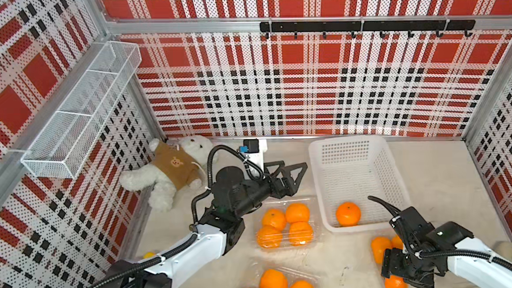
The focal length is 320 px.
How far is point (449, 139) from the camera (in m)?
1.264
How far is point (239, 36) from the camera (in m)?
0.958
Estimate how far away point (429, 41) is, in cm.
98.4
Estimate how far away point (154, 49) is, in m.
0.986
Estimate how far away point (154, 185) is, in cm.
101.7
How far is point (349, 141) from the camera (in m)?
1.092
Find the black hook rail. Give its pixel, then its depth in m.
(295, 27), 0.893 m
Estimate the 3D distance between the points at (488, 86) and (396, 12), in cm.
43.6
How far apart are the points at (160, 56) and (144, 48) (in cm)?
4.7
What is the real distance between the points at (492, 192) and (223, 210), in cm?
94.9
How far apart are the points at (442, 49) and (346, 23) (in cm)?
32.5
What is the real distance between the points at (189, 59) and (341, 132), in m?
0.607
